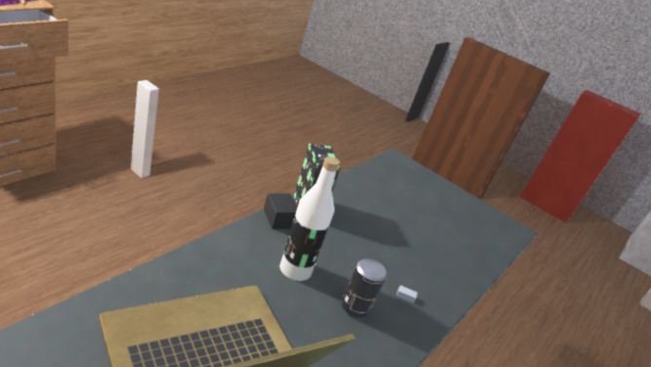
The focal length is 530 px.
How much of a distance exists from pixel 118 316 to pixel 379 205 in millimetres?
833

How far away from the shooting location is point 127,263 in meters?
2.26

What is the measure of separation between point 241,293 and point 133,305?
0.22 metres

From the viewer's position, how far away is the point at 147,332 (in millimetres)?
939

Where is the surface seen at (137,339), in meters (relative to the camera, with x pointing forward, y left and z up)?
(0.921, 0.340, -0.281)

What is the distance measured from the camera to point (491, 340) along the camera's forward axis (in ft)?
8.29

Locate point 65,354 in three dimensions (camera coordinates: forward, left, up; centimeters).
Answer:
(86.7, 44.7, -29.4)

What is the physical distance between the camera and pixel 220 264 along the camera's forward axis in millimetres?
1158

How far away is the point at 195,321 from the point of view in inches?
39.08

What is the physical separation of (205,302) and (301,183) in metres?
0.48

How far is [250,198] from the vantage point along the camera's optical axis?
2.93 metres

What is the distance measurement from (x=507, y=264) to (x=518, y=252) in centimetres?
9.2

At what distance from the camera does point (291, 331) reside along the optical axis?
1.06m

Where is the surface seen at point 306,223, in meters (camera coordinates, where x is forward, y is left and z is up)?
(1.105, 0.041, -0.085)

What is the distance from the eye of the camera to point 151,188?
275.0 centimetres

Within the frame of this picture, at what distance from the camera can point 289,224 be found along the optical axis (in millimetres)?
1328
